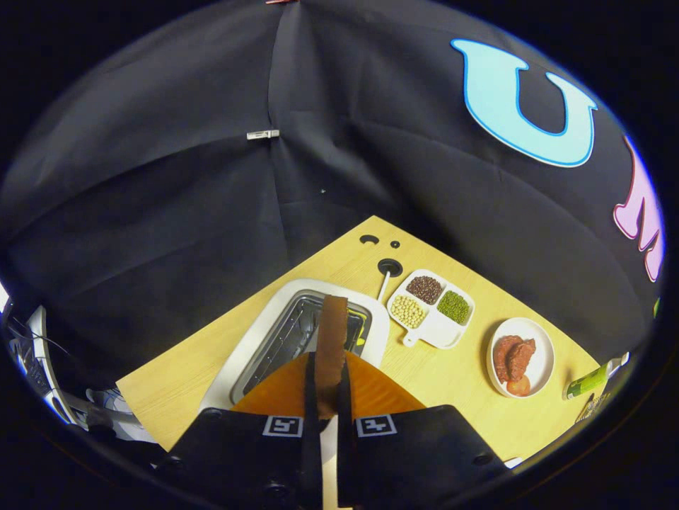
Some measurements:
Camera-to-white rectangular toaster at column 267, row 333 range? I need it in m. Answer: 0.190m.
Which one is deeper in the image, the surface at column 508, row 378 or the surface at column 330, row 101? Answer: The surface at column 330, row 101.
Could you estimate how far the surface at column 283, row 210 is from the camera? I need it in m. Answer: 0.804m.
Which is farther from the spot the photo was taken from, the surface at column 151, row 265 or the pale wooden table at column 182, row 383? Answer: The surface at column 151, row 265.
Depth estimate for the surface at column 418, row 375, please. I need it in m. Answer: 0.309m.
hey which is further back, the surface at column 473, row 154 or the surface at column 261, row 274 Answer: The surface at column 261, row 274.
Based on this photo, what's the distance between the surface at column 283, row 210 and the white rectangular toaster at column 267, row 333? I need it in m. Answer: 0.681m.
